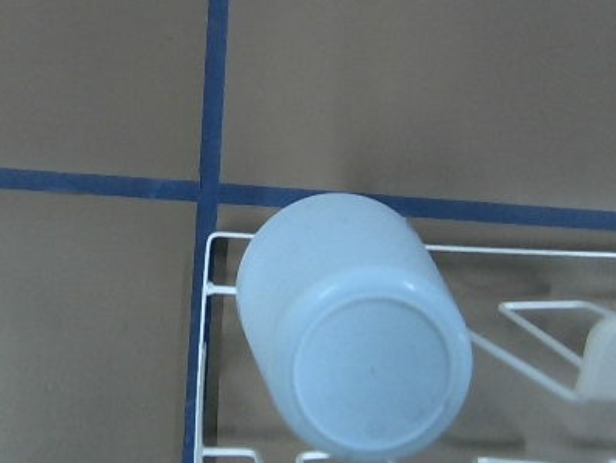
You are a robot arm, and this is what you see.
pixel (x=500, y=6) distance to camera ... 0.36 metres
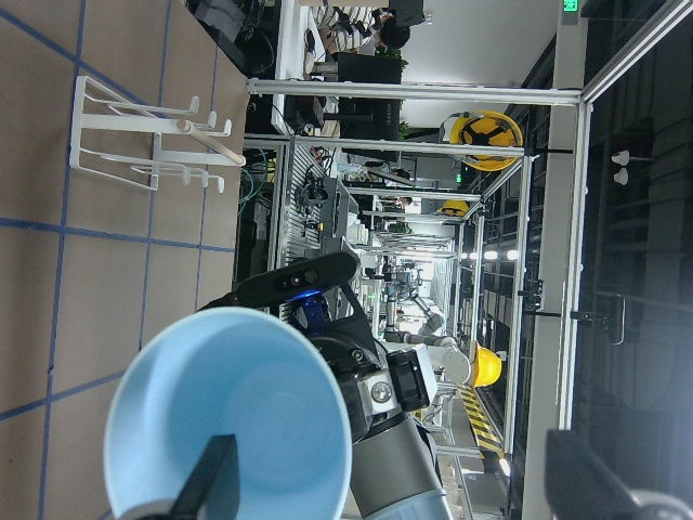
pixel (x=175, y=304) distance to camera ... 1.08 metres
